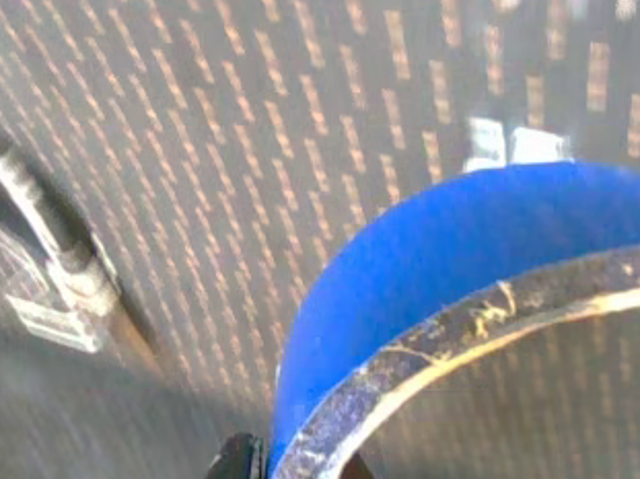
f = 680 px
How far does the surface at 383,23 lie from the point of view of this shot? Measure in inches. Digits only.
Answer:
6.7
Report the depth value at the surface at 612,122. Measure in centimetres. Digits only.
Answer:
17.5
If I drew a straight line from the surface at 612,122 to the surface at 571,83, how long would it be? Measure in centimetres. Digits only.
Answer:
1.6
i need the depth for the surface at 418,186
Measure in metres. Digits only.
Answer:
0.216
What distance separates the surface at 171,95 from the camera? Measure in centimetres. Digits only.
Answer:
21.8
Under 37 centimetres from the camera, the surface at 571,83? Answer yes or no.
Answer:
yes
